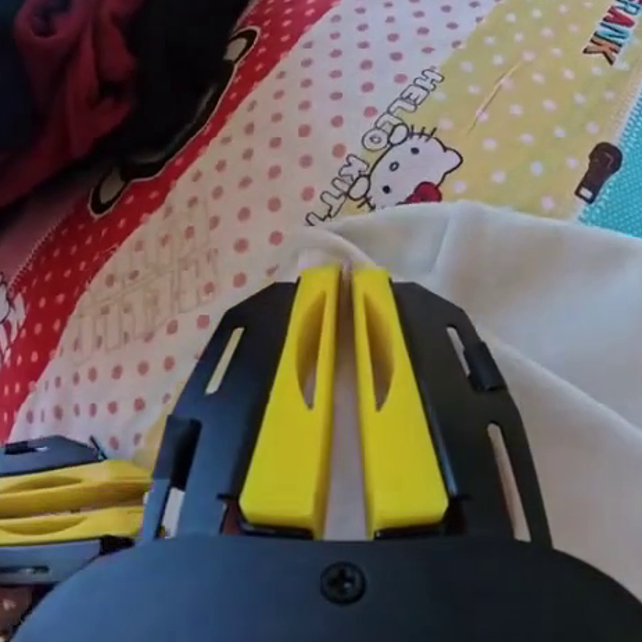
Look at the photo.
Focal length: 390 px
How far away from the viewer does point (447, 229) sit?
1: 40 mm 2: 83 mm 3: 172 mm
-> 3
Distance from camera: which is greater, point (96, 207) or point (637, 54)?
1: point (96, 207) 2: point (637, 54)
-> 1
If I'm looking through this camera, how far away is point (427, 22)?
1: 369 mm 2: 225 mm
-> 2
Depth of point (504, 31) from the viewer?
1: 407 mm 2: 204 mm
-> 2
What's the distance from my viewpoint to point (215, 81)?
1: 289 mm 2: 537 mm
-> 1
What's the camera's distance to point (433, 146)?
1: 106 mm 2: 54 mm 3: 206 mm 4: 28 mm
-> 3
